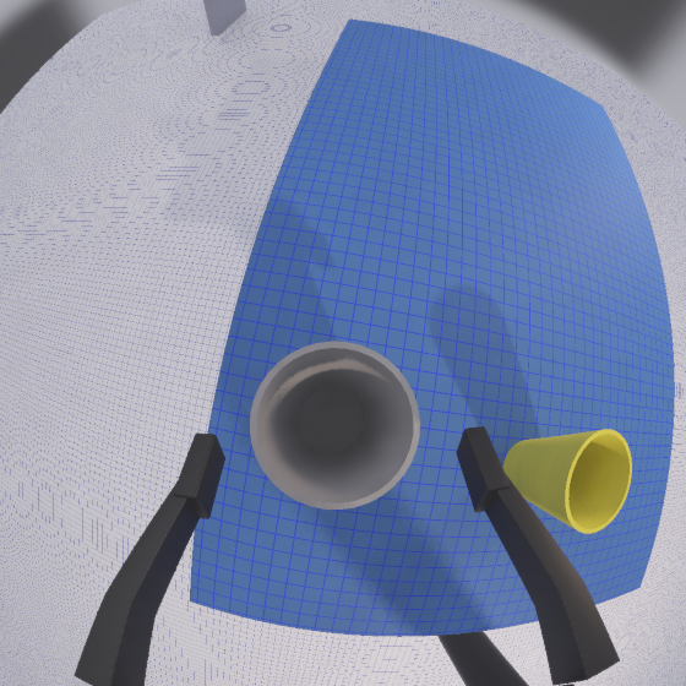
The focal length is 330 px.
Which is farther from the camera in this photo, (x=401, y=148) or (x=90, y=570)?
(x=90, y=570)

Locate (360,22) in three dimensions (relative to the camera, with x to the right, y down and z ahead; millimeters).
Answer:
(31, -553, 368)

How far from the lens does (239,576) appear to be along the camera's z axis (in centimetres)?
20.4

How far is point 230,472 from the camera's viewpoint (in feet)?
0.731

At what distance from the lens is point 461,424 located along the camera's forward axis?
0.240 metres

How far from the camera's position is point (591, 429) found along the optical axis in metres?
0.244

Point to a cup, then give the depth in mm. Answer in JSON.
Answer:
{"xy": [335, 425], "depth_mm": 231}

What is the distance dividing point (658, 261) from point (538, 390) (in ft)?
1.057

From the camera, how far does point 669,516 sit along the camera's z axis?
1.048 meters

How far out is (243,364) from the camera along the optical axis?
24.1 cm

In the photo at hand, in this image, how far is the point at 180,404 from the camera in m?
1.082

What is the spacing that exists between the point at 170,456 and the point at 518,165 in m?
1.279

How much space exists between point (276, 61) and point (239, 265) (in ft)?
5.090

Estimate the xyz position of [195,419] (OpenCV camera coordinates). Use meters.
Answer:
(-0.533, 0.277, 1.074)

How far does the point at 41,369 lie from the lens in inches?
41.67

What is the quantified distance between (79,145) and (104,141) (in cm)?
26.4

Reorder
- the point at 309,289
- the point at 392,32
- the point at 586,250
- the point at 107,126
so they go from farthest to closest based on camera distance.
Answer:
the point at 107,126 > the point at 392,32 > the point at 586,250 > the point at 309,289

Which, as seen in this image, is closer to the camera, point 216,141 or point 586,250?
point 586,250
